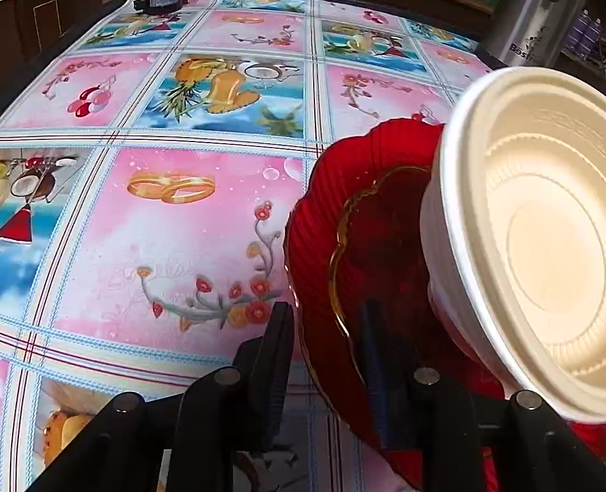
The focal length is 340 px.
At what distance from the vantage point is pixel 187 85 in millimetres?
251

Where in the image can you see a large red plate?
(310,242)

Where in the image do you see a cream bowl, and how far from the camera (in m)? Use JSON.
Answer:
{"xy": [564, 248], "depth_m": 0.128}

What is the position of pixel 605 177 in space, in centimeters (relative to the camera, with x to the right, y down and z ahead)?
(16.0, -3.3, 12.5)

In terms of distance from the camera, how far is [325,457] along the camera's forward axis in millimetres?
120

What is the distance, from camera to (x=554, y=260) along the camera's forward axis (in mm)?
126

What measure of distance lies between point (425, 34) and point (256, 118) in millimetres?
380

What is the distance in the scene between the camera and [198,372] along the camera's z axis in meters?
0.134

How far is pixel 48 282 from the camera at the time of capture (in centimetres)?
14.1

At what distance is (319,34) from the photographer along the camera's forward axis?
1.161ft

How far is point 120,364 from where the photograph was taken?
0.422 feet

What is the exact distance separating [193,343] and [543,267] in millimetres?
158

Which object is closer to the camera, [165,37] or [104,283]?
[104,283]

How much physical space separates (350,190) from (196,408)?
101mm

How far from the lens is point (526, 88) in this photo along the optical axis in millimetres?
106

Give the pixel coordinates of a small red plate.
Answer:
(376,248)

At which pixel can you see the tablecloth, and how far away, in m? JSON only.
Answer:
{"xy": [166, 248], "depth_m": 0.165}

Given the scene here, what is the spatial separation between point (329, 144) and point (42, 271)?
199 mm

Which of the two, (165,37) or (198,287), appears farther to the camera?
(165,37)

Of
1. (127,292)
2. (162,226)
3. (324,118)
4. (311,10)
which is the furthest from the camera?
(311,10)

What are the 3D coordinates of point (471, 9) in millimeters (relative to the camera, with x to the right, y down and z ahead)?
(622, -882, 935)
